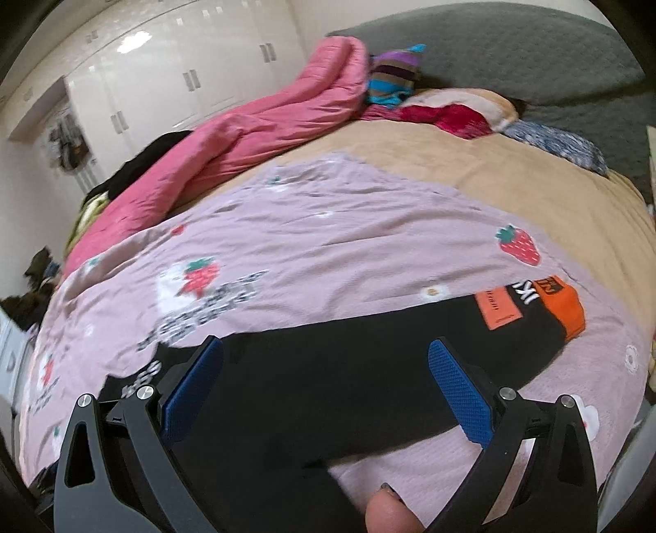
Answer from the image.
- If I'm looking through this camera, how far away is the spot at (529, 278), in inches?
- around 9.1 in
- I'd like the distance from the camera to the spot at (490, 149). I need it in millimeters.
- around 516 mm
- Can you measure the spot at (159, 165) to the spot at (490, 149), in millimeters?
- around 1005 mm
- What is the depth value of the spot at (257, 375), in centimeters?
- around 23.4 cm
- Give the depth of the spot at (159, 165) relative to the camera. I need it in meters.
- around 0.649 m
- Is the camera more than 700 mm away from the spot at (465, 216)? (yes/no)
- no
